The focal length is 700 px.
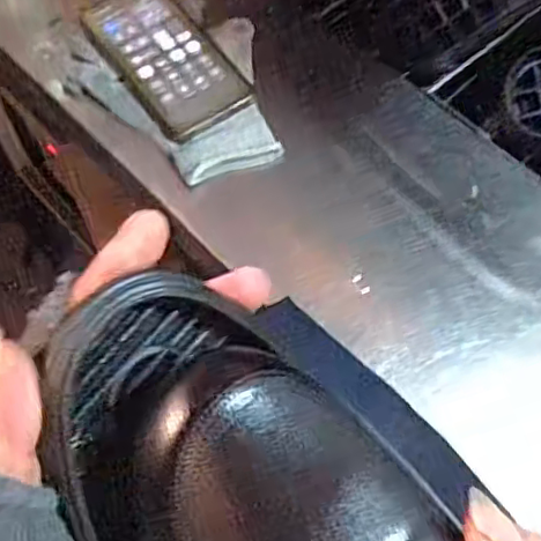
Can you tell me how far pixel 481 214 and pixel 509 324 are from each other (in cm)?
8.6

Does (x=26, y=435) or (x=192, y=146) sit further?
(x=192, y=146)

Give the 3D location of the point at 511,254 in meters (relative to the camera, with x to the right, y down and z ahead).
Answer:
(0.170, -0.011, 0.504)

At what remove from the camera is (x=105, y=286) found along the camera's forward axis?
21.6 centimetres

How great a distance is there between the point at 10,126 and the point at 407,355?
26.09 inches

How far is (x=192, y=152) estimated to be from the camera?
20.75 inches

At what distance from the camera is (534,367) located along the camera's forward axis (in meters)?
0.472

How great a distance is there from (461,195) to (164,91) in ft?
0.793

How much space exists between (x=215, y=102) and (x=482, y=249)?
0.231 metres

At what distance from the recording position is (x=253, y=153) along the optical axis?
0.534 meters

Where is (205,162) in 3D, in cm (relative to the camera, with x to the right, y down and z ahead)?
(-4.9, -8.0, 52.2)

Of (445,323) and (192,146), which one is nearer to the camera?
(445,323)

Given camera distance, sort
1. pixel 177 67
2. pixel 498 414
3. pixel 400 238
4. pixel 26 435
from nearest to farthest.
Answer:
pixel 26 435 → pixel 498 414 → pixel 400 238 → pixel 177 67

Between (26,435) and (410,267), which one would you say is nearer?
(26,435)

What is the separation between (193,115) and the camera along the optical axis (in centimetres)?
54.7

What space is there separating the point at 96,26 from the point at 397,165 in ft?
0.905

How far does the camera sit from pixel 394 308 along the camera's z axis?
493 millimetres

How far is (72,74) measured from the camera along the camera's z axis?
574 millimetres

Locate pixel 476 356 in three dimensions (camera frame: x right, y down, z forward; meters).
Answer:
(0.137, 0.058, 0.469)

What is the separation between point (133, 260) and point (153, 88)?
37.0 cm

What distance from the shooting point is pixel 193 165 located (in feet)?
1.701

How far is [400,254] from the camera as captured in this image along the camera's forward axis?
507 millimetres

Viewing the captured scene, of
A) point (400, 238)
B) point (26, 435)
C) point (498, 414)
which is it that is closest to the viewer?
point (26, 435)
